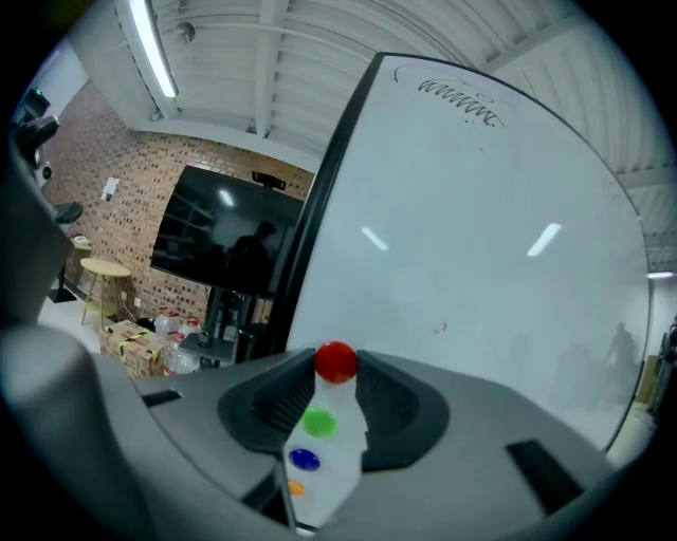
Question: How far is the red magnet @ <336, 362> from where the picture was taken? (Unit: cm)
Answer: Approximately 10.1 cm.

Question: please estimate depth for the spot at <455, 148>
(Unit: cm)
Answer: Around 11.0 cm.

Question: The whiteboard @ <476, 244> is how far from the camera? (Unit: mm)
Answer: Close to 96 mm.

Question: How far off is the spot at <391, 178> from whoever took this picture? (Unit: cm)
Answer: Roughly 11.6 cm.

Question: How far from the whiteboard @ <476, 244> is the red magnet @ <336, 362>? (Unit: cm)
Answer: Straight line: 13.4 cm.

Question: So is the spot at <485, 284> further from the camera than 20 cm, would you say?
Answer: no

